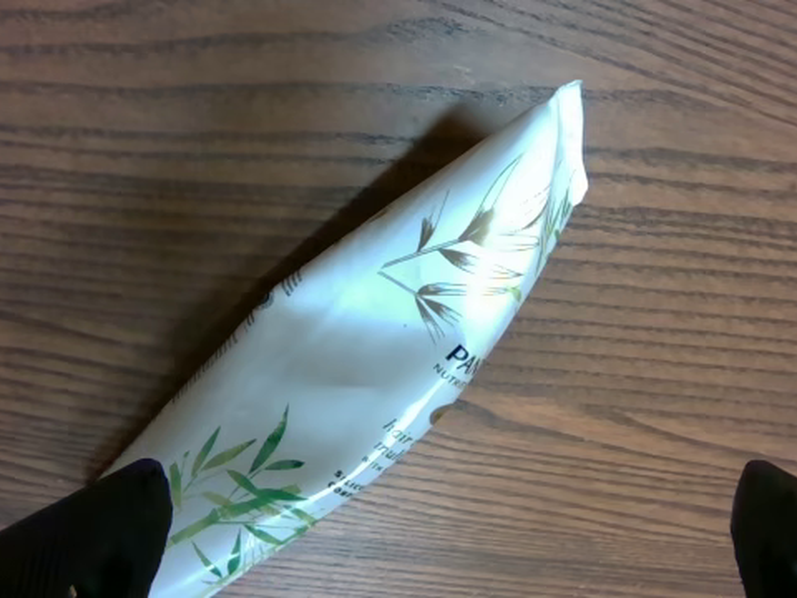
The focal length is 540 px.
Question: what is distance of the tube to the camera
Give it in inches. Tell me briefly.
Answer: Approximately 5.8 in.

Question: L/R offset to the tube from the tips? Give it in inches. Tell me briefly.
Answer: It comes to 1.0 in to the left.

